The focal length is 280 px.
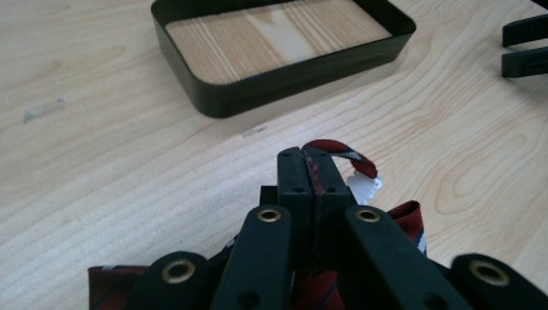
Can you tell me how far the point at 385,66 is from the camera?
248 millimetres

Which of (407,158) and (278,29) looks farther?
(278,29)

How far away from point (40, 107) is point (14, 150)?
31 millimetres

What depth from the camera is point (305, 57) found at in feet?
0.73

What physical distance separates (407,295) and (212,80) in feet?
0.57

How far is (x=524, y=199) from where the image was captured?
193 millimetres

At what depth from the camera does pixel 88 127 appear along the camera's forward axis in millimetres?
167

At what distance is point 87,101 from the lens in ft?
0.58

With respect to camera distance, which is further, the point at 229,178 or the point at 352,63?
the point at 352,63

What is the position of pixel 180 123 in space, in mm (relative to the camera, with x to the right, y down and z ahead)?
(-60, -21, 180)

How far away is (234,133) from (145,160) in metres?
0.06

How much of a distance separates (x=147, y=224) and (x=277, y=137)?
92 millimetres

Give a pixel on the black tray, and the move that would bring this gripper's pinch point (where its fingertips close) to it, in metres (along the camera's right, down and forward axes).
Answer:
[297, 74], offset (0.007, -0.063, 0.077)

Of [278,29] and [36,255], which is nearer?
[36,255]

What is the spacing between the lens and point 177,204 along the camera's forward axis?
151mm

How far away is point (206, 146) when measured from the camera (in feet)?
0.57

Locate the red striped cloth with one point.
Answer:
[336, 149]

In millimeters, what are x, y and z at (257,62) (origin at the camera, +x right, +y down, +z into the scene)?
(-12, -69, 209)

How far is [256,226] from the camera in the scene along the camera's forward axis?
0.07m
